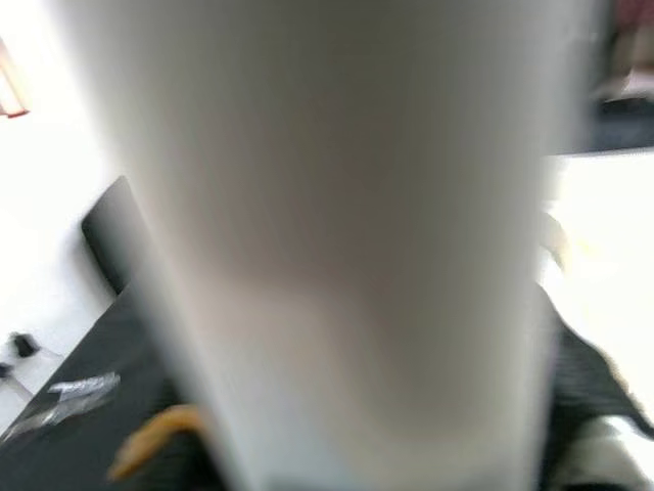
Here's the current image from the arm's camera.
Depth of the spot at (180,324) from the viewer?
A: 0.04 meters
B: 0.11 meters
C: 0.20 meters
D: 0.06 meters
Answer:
D
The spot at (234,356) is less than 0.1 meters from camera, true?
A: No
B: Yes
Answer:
B
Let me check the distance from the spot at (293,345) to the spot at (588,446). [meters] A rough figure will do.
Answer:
0.05 meters.
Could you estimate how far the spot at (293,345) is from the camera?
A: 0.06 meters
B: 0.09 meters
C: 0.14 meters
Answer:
A
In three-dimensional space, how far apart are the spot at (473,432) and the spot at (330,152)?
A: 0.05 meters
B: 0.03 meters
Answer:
A
